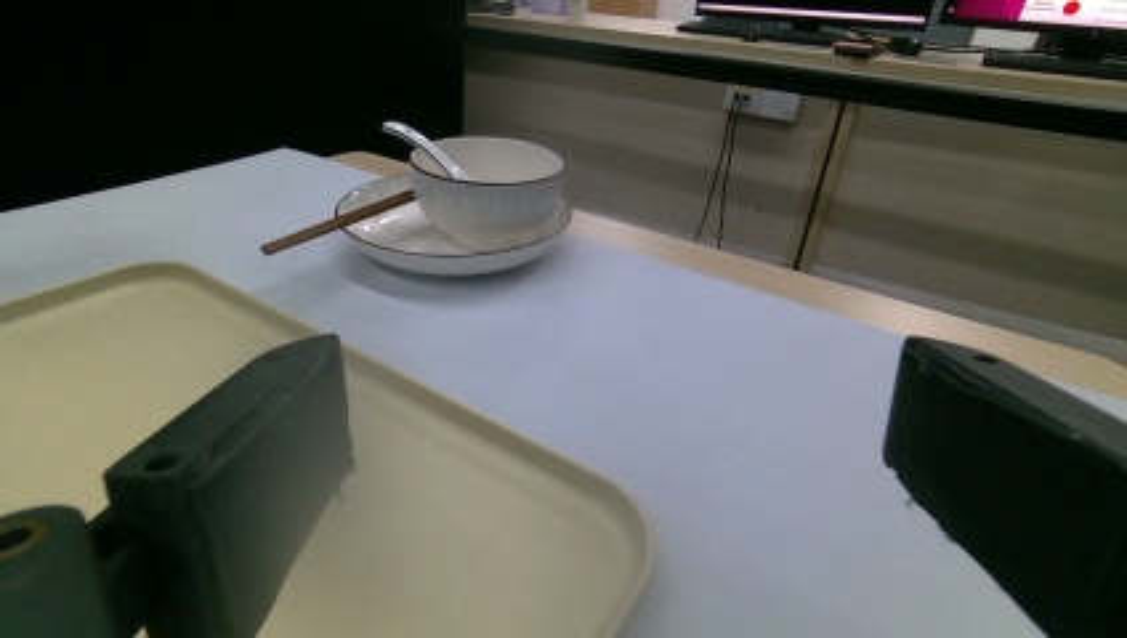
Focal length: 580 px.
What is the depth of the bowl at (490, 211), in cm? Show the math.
Real size ≈ 10.3 cm
Edge pixels: (415, 192), (562, 192)
Size in the image = 562 - 415 = 147 px
Distance from the camera = focal length × real size / size in the image = 580 × 10.3 / 147 = 40.6 cm
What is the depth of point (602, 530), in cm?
23.1
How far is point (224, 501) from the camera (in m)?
0.061
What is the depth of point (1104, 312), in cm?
126.3
